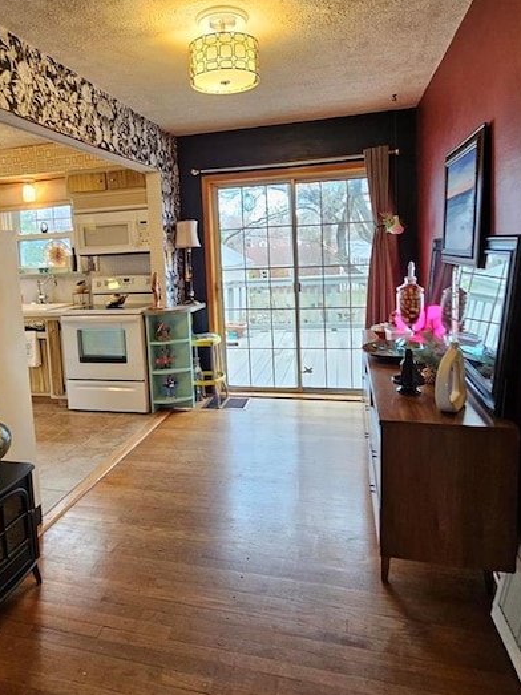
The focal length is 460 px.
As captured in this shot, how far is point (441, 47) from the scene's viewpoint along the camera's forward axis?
8.75 feet

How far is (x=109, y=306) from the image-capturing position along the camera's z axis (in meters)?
4.48

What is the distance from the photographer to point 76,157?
13.5ft

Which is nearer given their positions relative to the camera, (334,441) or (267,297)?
(334,441)

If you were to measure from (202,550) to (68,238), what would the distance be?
3751 mm

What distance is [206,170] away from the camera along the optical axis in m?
4.40

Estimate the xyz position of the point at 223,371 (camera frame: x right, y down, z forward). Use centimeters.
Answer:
(-41, 22, 491)

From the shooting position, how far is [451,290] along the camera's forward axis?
8.51ft

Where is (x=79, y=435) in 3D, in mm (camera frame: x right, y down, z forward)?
(-1531, 713, 3840)

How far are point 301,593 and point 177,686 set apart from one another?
639mm

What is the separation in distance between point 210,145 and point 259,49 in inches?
75.5

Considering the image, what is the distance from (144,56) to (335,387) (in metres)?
3.44

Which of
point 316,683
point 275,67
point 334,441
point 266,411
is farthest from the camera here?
point 266,411

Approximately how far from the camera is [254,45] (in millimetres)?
2083

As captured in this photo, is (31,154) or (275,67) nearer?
(275,67)

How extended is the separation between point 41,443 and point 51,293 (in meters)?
1.99

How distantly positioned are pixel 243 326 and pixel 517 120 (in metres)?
3.38

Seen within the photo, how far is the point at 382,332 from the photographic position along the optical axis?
322cm

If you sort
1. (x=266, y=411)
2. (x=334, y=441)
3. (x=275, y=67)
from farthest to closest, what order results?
(x=266, y=411) → (x=334, y=441) → (x=275, y=67)

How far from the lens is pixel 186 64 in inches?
104

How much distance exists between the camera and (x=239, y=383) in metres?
5.00

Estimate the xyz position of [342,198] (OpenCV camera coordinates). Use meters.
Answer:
(0.76, -1.44, 4.39)

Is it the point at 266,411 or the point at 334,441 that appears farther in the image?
the point at 266,411
